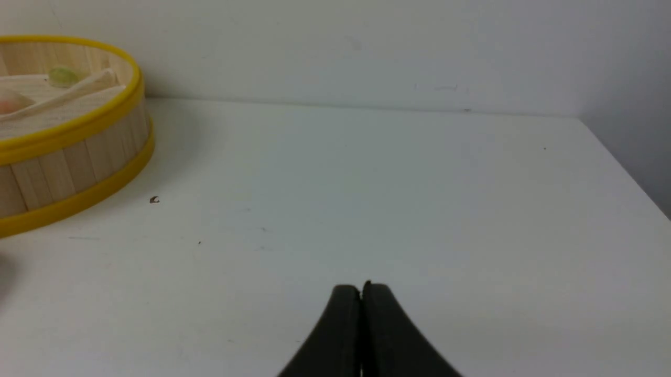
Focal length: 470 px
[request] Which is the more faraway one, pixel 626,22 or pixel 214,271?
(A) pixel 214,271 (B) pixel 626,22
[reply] (B) pixel 626,22
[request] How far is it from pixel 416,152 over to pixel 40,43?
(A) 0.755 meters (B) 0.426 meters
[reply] (B) 0.426 meters
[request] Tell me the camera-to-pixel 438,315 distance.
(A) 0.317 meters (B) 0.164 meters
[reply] (A) 0.317 meters
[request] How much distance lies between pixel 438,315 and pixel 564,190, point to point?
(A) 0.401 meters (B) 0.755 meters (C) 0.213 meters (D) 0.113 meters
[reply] (C) 0.213 meters
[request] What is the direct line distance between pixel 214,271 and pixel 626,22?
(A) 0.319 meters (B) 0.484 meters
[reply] (B) 0.484 meters
